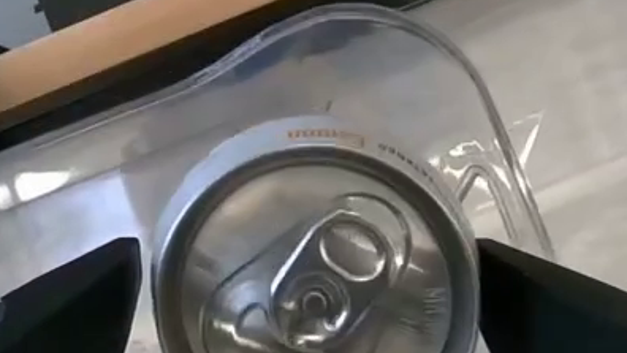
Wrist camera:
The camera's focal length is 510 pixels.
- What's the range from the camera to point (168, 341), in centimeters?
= 9.1
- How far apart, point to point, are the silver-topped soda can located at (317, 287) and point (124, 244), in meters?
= 0.039
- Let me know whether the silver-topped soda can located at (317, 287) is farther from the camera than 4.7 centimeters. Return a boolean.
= true
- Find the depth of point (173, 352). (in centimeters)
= 9.1
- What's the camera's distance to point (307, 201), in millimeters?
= 91
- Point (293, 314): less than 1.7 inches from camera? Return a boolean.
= false
